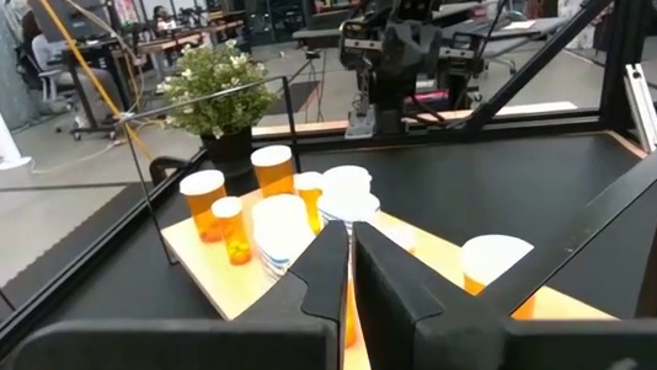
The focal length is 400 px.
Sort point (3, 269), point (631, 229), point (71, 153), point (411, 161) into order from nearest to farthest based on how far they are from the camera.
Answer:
point (631, 229) < point (411, 161) < point (3, 269) < point (71, 153)

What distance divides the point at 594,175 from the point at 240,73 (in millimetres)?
524

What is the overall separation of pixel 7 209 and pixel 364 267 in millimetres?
3792

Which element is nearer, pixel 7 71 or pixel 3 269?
pixel 3 269

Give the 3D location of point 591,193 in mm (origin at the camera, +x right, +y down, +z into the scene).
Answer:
(327, 11, 507)

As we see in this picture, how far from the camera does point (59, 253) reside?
220.2cm

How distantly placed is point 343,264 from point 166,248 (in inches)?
18.68

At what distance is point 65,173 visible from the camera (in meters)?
3.486

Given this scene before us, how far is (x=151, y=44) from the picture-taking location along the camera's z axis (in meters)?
4.431

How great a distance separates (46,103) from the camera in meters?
4.658

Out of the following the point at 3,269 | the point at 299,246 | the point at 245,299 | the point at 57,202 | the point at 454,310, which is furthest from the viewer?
the point at 57,202

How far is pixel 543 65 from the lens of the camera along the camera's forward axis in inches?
26.70

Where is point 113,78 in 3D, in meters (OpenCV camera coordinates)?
(-2.405, -1.197, 4.313)

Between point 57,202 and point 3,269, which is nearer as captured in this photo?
point 3,269

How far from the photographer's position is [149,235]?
55.0cm

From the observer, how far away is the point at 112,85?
430.2 cm

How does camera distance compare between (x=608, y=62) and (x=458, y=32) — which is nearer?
(x=458, y=32)

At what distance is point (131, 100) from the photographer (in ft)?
14.881

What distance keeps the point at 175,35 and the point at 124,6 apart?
0.667 metres

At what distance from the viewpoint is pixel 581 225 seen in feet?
0.486

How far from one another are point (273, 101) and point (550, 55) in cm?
46.6

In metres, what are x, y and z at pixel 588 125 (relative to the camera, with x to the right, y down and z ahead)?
(0.442, -0.101, 0.690)

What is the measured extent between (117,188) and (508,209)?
126.04 inches
